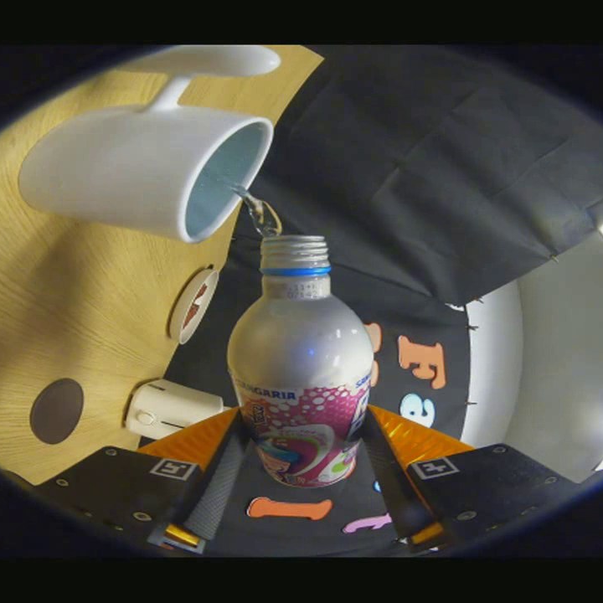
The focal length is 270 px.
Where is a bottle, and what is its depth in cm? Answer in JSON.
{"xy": [300, 346], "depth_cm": 9.7}
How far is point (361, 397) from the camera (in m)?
0.113
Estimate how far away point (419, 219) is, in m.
0.781
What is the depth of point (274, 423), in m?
0.108
